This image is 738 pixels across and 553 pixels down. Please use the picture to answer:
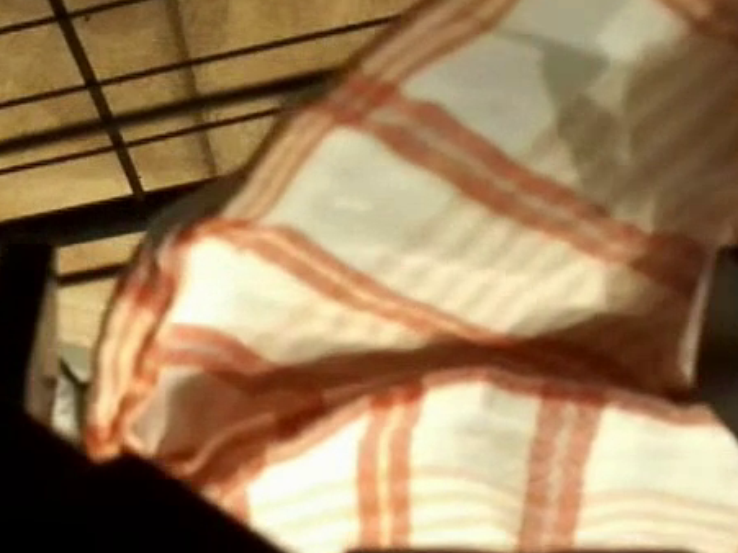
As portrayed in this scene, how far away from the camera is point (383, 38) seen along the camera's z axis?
0.464ft

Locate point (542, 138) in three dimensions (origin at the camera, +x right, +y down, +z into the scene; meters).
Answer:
(0.022, -0.018, 0.160)

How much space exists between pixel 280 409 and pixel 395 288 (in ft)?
0.100

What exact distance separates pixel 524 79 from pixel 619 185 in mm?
28

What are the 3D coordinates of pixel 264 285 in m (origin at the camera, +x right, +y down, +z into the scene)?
(-0.015, 0.001, 0.175)

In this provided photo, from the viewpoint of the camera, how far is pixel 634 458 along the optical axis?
0.674ft

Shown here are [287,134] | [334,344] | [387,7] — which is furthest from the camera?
[387,7]

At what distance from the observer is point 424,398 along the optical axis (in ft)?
0.652

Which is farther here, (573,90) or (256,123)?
(256,123)

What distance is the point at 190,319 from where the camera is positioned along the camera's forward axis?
0.576 ft

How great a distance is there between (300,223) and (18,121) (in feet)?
1.407

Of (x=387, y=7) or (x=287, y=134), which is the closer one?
(x=287, y=134)

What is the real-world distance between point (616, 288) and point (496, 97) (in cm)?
4.9

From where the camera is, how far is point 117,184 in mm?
597

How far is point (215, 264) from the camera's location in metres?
0.168

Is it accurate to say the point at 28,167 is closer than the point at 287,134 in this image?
No

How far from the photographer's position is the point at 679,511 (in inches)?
8.45

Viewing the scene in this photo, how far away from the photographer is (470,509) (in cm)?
21.8

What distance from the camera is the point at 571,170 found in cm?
16.6

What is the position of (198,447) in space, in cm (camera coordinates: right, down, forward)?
(-2.7, 2.7, 19.3)

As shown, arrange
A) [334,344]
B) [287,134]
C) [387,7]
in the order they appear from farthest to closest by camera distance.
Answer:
[387,7] > [334,344] > [287,134]

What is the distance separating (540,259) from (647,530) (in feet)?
0.204

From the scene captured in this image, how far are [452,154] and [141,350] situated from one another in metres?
0.052
